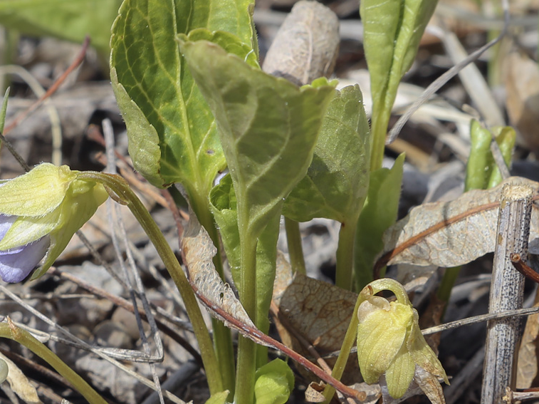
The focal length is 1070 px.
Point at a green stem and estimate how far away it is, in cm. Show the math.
Position in the image: (171, 268)
Edge pixels: (112, 173), (223, 388)
Size in the image = sqrt((223 - 112)**2 + (388 - 173)**2) = 242 px
True size ~ 3.4 cm
Depth = focal length * true size / size in the image = 1070 * 3.4 / 242 = 15.0 cm
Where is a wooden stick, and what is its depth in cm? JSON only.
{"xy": [503, 328], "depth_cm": 15.5}
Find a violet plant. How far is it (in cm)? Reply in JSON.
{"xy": [221, 172], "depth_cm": 15.9}
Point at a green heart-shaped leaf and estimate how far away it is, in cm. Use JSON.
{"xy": [166, 74], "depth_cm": 15.2}
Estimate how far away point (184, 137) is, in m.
0.153
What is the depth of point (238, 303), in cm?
15.1
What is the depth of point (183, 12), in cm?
15.0
